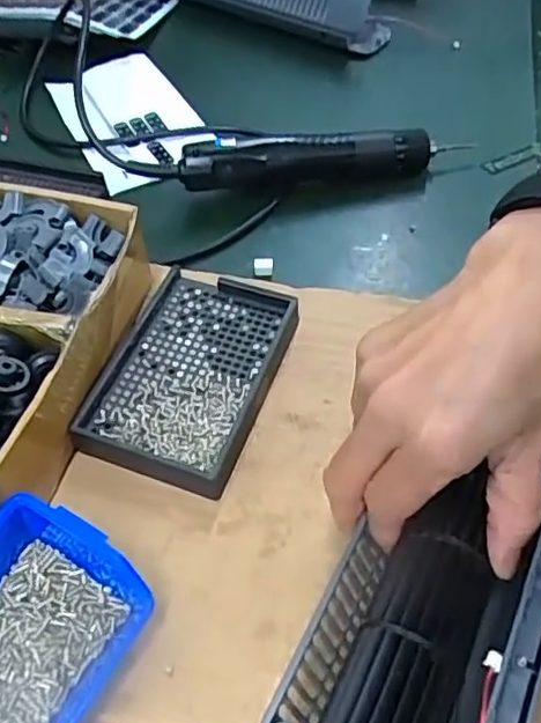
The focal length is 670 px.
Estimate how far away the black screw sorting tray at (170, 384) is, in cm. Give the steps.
Opposite edges: (227, 276), (140, 473)
Actual span ≈ 13.2 cm
Span in the image = √((227 − 140)² + (473 − 276)²) = 215 px
Depth = focal length × actual span / span in the image = 670 × 13.2 / 215 = 41.1 cm
